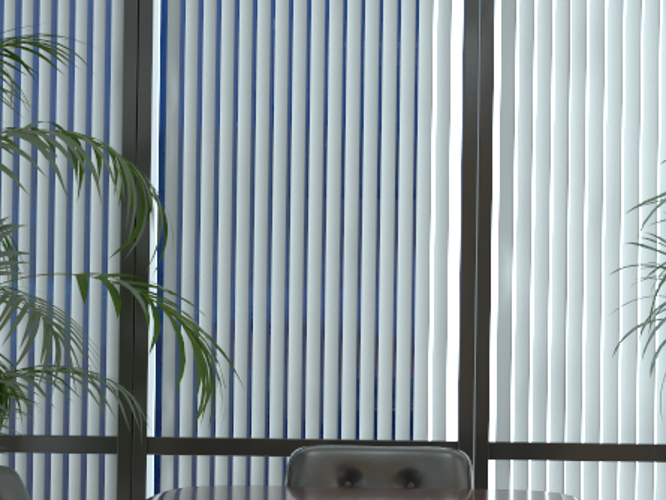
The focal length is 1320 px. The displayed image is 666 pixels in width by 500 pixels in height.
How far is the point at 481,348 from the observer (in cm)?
581

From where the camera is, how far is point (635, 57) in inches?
235

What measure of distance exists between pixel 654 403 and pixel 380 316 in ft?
4.23

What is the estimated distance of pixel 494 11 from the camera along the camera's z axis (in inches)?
232

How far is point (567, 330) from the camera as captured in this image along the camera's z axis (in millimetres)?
5925

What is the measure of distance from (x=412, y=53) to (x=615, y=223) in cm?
120

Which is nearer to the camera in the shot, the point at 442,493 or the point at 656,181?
the point at 442,493

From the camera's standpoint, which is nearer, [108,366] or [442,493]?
[442,493]

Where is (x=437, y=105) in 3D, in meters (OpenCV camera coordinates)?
(0.48, -0.65, 6.01)

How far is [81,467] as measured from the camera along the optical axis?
6011 millimetres

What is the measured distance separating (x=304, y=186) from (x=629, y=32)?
1.63 meters

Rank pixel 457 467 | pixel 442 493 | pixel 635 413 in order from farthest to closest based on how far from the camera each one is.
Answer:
pixel 635 413 > pixel 457 467 > pixel 442 493

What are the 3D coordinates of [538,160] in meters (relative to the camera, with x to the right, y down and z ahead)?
(0.93, -0.40, 5.97)

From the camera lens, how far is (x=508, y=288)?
5.92 metres

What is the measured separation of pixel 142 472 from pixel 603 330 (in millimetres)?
2162

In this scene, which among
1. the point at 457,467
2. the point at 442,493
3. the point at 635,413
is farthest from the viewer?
the point at 635,413

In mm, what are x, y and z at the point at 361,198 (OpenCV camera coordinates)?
(131, -232, 6033)

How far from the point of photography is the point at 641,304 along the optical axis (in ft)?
19.4

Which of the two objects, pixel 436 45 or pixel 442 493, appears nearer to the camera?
pixel 442 493

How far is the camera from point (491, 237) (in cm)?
584

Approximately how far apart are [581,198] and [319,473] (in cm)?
207

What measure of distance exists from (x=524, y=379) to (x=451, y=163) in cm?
103

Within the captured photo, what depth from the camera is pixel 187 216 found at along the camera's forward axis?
19.8 ft
